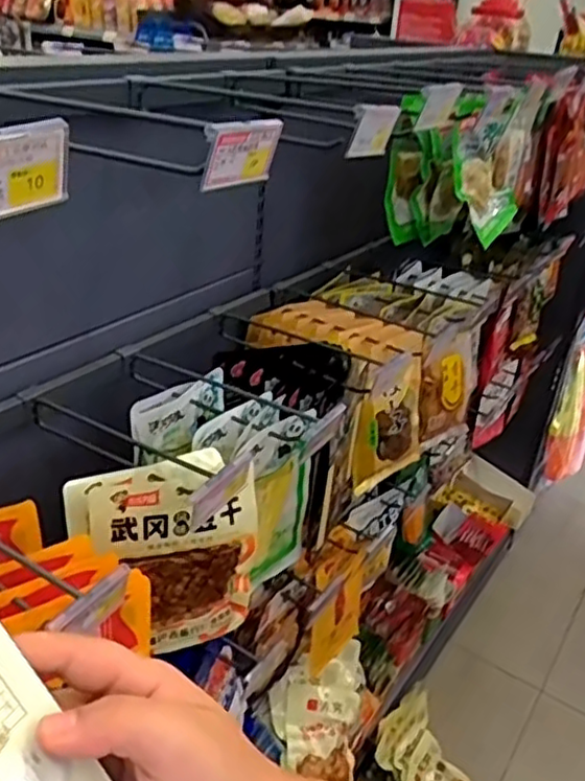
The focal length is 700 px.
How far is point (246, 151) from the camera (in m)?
0.49
